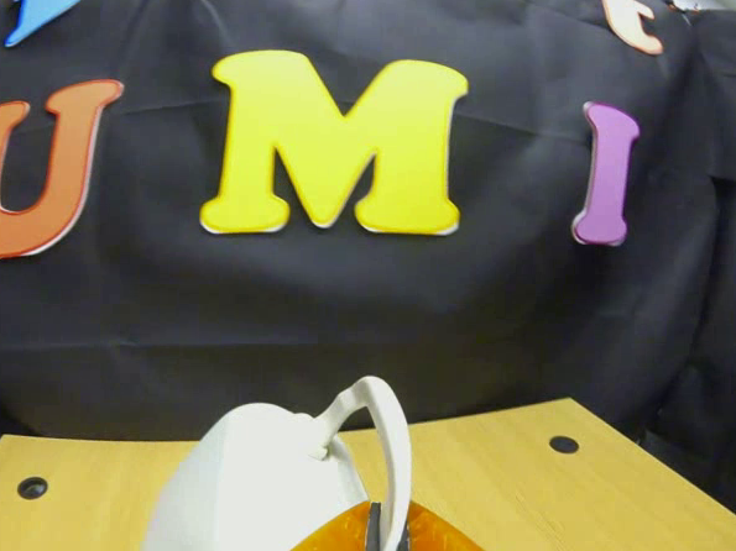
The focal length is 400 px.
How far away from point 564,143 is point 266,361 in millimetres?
589

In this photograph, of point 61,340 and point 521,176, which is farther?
point 521,176

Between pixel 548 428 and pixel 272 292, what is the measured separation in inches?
20.22

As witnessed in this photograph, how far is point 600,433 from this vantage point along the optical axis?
0.544m

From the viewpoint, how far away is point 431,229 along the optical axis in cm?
52.8

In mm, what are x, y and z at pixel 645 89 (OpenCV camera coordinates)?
(538, -469, 566)

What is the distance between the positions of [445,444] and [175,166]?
1.901 feet

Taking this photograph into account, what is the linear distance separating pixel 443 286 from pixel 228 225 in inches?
12.04

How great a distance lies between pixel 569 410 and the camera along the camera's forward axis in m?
0.625

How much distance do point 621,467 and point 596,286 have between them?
36.8 cm

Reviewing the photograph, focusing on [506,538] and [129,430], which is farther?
[129,430]

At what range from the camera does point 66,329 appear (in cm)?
40.8

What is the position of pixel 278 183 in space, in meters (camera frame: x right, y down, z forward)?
(-0.110, -0.132, 0.467)

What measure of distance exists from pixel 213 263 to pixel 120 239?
0.426ft

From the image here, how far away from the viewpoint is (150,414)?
0.465 m

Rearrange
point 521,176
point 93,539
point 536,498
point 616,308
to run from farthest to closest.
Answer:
point 616,308, point 521,176, point 536,498, point 93,539

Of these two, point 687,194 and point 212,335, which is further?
point 687,194

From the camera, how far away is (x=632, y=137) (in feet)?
1.891

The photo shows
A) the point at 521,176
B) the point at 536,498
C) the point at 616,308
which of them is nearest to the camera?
the point at 536,498

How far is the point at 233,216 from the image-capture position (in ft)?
1.494

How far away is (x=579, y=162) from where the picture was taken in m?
0.559

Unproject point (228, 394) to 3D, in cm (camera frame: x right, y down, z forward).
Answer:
(-19.7, 18.0, 49.5)

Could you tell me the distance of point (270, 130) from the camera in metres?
0.450
